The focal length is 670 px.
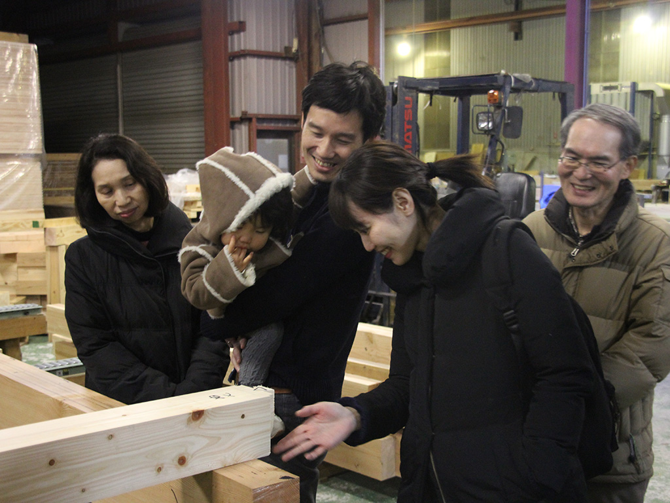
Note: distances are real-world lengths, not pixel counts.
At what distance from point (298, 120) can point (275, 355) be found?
34.0ft

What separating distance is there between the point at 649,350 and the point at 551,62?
11222 millimetres

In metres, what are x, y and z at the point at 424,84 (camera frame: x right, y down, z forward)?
(0.81, -1.52, 6.12)

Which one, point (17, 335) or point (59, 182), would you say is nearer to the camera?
point (17, 335)

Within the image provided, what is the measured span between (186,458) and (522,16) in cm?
1180

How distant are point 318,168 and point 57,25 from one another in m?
14.2

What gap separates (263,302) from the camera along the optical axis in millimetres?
1632

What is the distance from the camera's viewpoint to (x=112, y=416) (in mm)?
1340

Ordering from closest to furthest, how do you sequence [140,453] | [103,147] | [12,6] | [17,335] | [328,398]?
[140,453]
[328,398]
[103,147]
[17,335]
[12,6]

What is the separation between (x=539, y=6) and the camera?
11570 millimetres

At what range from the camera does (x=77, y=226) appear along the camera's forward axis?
6398mm

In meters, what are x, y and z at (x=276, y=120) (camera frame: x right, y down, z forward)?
(-1.00, -2.23, 11.45)

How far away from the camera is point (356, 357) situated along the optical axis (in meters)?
3.61

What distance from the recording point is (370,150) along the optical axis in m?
1.47

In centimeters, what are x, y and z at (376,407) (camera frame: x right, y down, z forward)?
(10, 38, 164)

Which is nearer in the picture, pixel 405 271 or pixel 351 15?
pixel 405 271

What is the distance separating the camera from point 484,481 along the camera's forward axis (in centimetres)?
140

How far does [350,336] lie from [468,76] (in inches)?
186

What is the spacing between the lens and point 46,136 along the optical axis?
48.6 ft

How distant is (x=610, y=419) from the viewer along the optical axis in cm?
153

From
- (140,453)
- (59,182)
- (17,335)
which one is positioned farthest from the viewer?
(59,182)

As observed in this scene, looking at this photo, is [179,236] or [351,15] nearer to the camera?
[179,236]

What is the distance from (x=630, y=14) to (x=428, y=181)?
11.2 m
